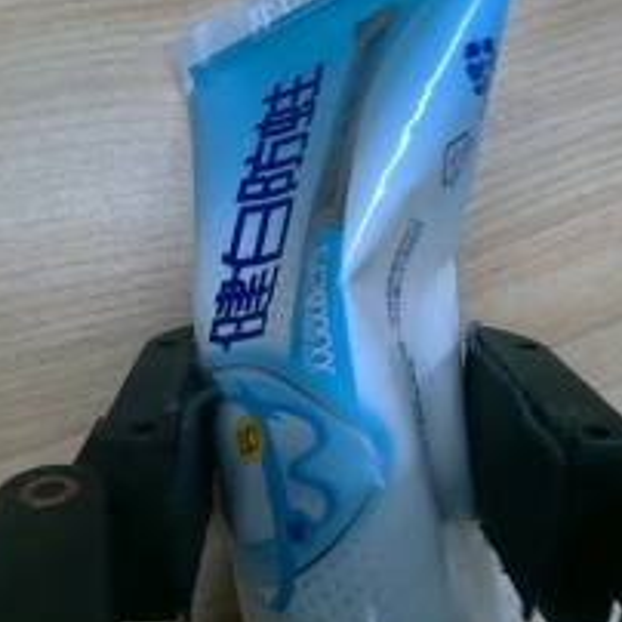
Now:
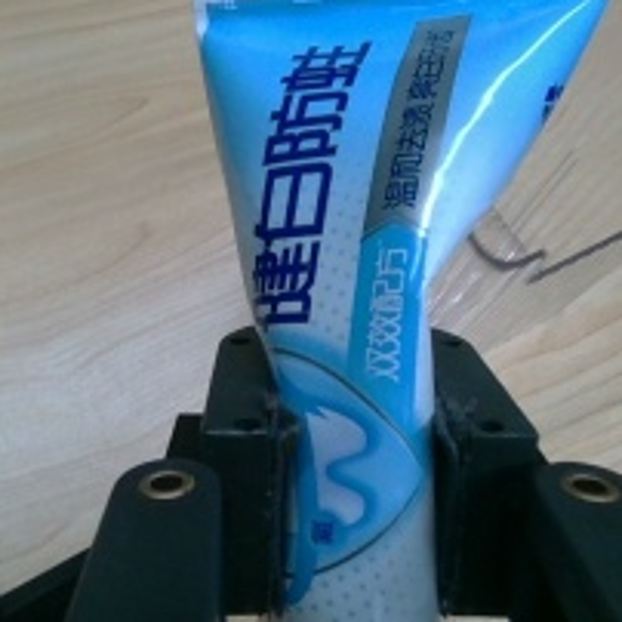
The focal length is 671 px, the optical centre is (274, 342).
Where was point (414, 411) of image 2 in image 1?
moved
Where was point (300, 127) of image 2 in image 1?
moved
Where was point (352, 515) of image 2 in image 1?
moved
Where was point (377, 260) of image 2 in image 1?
moved
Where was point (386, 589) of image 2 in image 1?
moved
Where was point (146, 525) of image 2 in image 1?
on the gripper
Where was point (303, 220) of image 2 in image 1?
moved
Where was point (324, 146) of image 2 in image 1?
moved
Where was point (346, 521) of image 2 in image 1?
moved
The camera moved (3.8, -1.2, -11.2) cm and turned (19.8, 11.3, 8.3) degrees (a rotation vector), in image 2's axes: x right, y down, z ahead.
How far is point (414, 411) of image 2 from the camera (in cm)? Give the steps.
Match in image 1: it moved, so can't triangulate
Estimated depth ≈ 8.2 cm
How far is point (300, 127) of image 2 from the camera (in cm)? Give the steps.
Match in image 1: it moved, so can't triangulate
Estimated depth ≈ 8.4 cm
